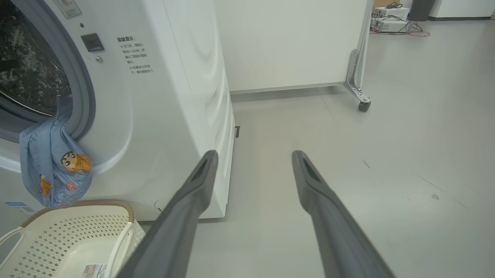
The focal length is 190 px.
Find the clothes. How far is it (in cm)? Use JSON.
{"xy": [54, 170], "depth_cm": 35.0}
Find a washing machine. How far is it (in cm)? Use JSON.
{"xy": [173, 97], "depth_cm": 28.2}
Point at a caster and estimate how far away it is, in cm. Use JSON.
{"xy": [363, 104], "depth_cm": 88.4}
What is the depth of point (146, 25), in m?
0.223
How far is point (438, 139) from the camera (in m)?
0.695
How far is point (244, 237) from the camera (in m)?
0.511
